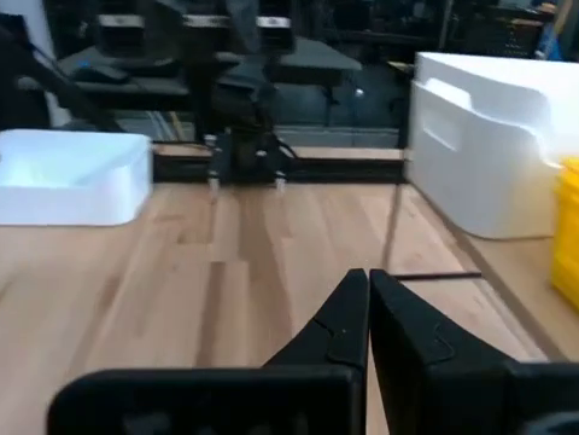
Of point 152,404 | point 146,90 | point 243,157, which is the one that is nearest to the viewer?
point 152,404

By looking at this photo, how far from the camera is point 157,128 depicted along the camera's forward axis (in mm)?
951

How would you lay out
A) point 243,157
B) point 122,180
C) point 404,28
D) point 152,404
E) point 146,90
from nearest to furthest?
1. point 152,404
2. point 122,180
3. point 243,157
4. point 146,90
5. point 404,28

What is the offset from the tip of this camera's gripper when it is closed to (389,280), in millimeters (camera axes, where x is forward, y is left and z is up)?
(-13, -1, 3)

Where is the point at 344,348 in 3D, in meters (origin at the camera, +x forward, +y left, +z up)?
(0.063, -0.009, -0.021)

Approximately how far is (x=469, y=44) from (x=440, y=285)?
7.879ft

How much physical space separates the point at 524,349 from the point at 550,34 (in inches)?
93.98

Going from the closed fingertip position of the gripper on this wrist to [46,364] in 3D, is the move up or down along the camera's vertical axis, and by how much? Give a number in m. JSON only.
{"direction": "down", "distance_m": 0.102}

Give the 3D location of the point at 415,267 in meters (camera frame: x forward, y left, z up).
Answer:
(0.477, -0.158, -0.063)

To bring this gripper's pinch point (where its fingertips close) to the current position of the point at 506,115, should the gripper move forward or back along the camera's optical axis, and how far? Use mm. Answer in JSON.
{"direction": "forward", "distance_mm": 104}

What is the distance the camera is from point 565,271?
7.79 inches

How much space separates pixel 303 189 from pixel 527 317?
1.598 feet

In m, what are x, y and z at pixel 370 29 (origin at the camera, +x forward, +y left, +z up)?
(3.174, -0.675, 1.549)

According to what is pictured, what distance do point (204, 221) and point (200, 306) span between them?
0.171m

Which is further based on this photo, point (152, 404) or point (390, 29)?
point (390, 29)

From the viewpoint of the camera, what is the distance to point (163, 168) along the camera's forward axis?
0.664m

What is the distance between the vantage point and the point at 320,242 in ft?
1.707

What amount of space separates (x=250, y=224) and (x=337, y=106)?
3.152 m

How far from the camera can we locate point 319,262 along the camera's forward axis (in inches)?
18.87

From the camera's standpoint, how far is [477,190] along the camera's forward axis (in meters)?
0.238

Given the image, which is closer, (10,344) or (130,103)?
(10,344)

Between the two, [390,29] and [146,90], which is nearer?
[146,90]

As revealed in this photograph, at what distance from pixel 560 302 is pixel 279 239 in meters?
0.362

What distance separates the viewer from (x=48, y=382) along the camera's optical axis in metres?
0.330

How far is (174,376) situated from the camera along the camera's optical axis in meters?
0.036

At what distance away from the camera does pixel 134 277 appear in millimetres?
448

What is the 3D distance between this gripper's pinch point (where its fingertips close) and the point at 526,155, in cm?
17.4
